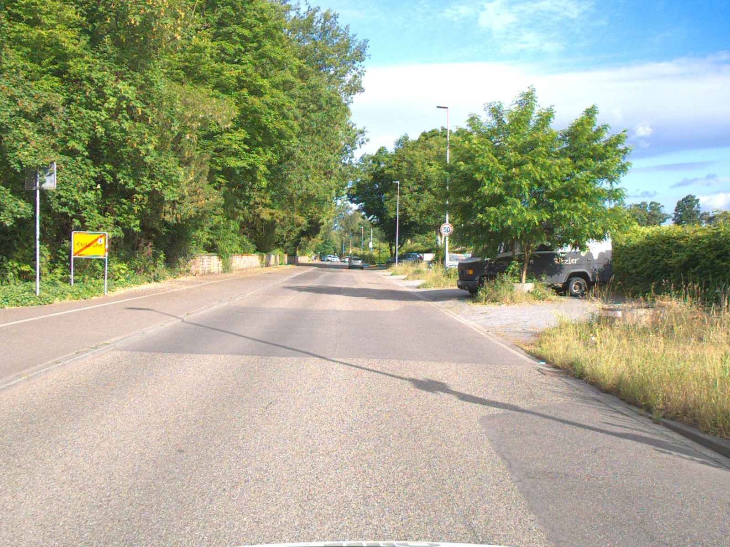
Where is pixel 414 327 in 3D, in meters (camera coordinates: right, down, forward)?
(1.02, 1.06, 15.11)

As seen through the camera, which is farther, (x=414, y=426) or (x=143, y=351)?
(x=143, y=351)

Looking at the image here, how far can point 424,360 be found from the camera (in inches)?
415

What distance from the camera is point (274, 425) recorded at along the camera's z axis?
6.53 meters

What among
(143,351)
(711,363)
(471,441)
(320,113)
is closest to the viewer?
(471,441)

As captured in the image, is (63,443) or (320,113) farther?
(320,113)

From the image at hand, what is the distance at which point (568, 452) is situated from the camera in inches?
233

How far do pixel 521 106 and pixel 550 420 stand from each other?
16418mm

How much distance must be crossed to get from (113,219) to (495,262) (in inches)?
538

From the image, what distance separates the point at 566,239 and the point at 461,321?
904 centimetres

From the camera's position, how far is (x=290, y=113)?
38.9m

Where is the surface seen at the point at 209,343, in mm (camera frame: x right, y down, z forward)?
(-2501, 1073, 11798)

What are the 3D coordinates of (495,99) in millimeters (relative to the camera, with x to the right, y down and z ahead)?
(4067, -5176, 23016)

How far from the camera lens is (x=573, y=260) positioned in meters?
25.8

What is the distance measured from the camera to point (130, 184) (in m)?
22.9

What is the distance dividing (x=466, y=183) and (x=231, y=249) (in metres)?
31.0

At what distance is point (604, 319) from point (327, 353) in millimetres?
5749

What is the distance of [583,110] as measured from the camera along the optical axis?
22344 mm

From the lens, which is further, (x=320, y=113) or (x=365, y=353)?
(x=320, y=113)

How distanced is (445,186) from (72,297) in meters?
11.9

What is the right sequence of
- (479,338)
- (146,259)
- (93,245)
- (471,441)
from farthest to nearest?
(146,259) → (93,245) → (479,338) → (471,441)

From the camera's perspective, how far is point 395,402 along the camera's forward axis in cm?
755

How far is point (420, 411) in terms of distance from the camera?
7.21m
